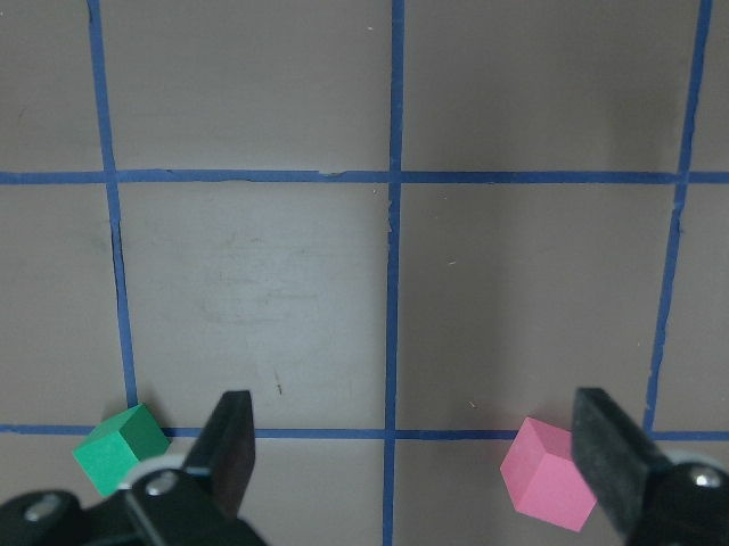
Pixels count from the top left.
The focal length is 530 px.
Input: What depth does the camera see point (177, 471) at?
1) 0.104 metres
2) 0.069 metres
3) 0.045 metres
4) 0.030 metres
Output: 1) 0.104 metres
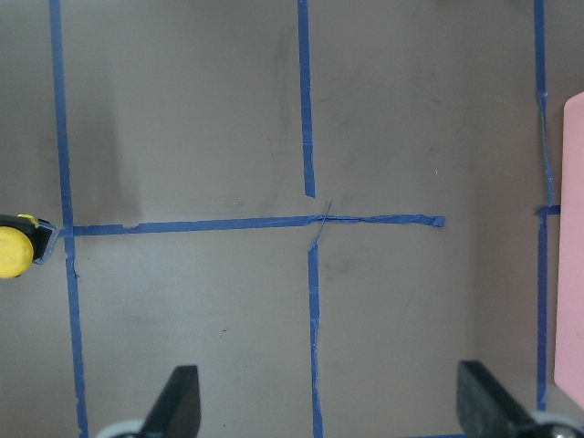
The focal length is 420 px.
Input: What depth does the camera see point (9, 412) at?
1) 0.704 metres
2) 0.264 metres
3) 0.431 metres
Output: 3) 0.431 metres
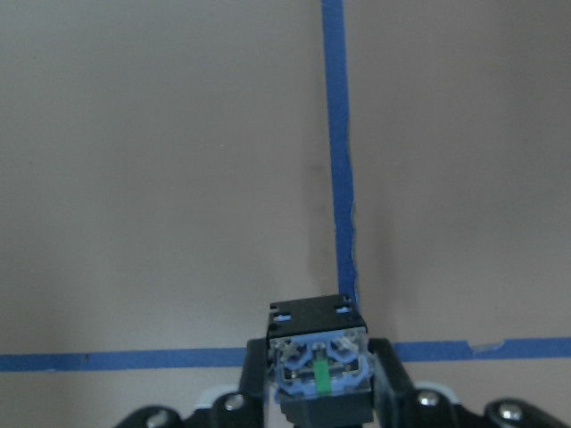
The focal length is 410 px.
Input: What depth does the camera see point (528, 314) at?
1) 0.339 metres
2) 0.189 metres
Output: 2) 0.189 metres
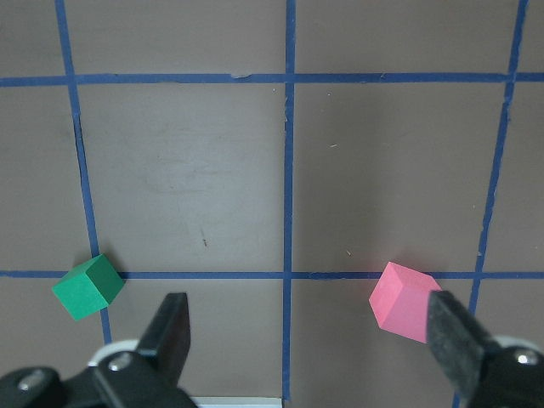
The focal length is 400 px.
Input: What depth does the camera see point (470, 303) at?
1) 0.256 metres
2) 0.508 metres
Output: 2) 0.508 metres
